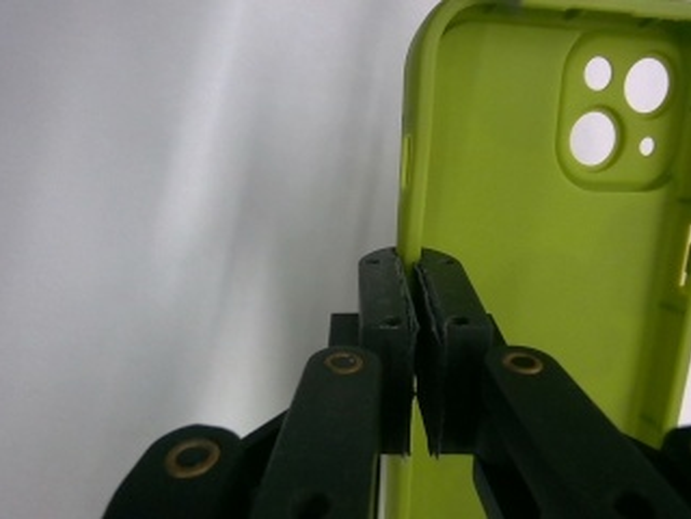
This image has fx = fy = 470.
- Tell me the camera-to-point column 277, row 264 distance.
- 6.2 inches.
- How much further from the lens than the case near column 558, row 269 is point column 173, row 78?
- Point column 173, row 78 is 1.8 inches farther back.
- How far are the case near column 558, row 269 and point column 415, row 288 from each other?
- 1.4 inches
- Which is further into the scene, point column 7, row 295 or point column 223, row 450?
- Farther: point column 7, row 295
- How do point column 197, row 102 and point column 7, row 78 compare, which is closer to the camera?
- I'd say point column 7, row 78.
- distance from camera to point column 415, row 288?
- The depth is 3.4 inches.
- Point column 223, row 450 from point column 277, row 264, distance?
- Just about 4.1 inches.
